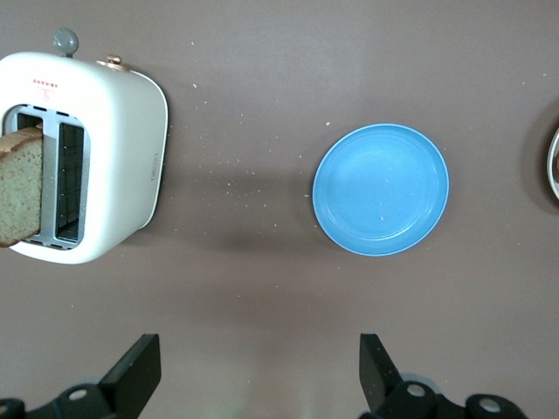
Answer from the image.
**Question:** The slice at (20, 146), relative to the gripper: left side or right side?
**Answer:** Left, no doubt.

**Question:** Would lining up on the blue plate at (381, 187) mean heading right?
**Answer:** Yes

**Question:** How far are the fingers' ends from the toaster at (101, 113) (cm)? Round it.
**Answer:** Looks like 29 cm.

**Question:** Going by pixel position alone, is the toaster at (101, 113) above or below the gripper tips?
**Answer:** The toaster at (101, 113) appears above the gripper tips in the frame.

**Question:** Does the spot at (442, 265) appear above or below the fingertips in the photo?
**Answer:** In the photo, the spot at (442, 265) is above the fingertips.

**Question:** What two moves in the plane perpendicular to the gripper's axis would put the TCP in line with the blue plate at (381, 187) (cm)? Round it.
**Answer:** The gripper should go 16 cm right and 7 cm up.

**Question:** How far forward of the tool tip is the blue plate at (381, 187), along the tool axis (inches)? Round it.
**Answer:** 14 in along the approach axis.

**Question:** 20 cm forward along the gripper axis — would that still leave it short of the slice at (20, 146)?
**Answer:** No

